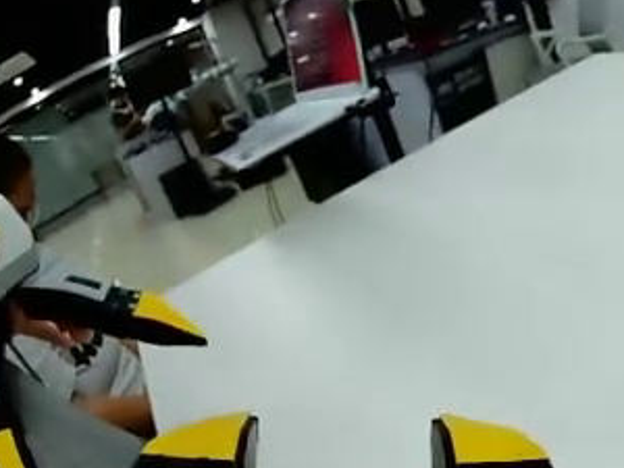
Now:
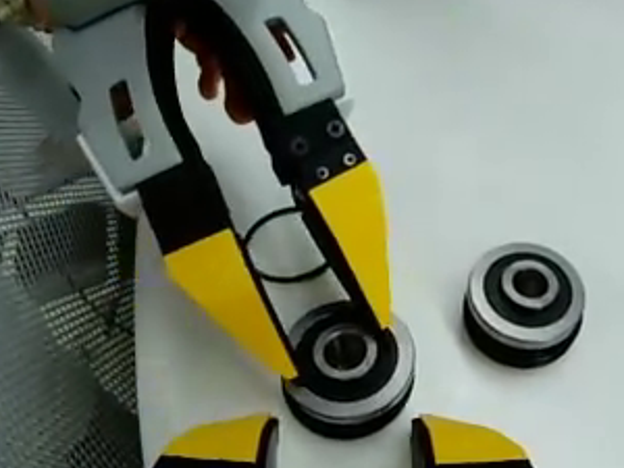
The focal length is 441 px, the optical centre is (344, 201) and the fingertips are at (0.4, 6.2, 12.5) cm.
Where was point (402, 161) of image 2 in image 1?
[391, 400]
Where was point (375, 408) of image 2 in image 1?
out of view
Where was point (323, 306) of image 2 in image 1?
out of view
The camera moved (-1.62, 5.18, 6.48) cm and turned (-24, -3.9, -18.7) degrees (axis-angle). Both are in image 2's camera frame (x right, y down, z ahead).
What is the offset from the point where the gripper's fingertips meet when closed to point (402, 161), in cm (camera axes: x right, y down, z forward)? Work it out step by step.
In image 1: (391, 400)
Lens distortion: too large to triangulate
Depth ≈ 22.0 cm
Right of the camera = (x - centre x) · depth / focal length = (402 - 344) · 22.0 / 441 = 2.9 cm
Down from the camera = (y - centre y) · depth / focal length = (161 - 201) · 22.0 / 441 = -2.0 cm
Offset = (right, down, depth) - fingertips = (2.9, -2.0, 22.0) - (0.4, 6.2, 12.5) = (2.5, -8.2, 9.5) cm
Would closing now pinch that exact spot? no
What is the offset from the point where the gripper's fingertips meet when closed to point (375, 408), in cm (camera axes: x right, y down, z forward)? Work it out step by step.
In image 1: out of view, so can't triangulate
Depth ≈ 11.4 cm
Right of the camera ≈ 0.9 cm
Down from the camera ≈ 5.8 cm
Offset = (right, down, depth) - fingertips = (0.9, 5.8, 11.4) - (0.4, 6.2, 12.5) = (0.5, -0.4, -1.1) cm
Would closing now pinch that exact spot? yes
